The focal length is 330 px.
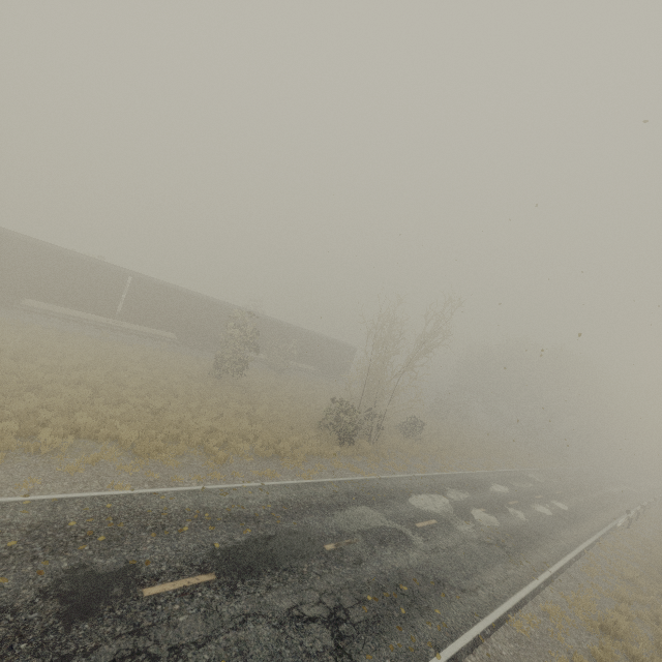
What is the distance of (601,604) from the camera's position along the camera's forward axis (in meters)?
13.0

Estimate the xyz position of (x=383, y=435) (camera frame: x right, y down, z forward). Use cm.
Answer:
(398, 799, 2520)

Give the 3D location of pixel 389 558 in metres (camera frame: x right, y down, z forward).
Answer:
(1.89, 7.33, 10.69)

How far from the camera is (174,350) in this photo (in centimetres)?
2838

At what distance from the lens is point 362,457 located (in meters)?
19.7

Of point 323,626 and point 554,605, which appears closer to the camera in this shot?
point 323,626

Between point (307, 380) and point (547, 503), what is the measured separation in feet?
78.7

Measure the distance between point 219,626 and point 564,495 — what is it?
29.9m

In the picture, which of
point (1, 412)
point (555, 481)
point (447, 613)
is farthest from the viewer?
point (555, 481)

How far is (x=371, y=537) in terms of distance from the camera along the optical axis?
11.5 meters

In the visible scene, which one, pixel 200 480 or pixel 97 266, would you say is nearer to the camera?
pixel 200 480

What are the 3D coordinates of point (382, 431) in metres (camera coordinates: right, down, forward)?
(4.05, 7.98, 26.20)

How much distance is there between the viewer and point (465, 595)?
10.3m

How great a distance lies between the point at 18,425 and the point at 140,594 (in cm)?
825

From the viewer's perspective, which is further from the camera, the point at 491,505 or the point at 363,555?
the point at 491,505

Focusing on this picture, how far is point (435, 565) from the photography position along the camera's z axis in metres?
11.2

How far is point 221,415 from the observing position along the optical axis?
18.9 meters

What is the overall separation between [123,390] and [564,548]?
23516 mm

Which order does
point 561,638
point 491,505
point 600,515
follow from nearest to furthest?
1. point 561,638
2. point 491,505
3. point 600,515

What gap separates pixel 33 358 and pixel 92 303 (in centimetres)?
884

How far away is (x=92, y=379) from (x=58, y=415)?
3.98 meters

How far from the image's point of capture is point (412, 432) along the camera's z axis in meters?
27.5
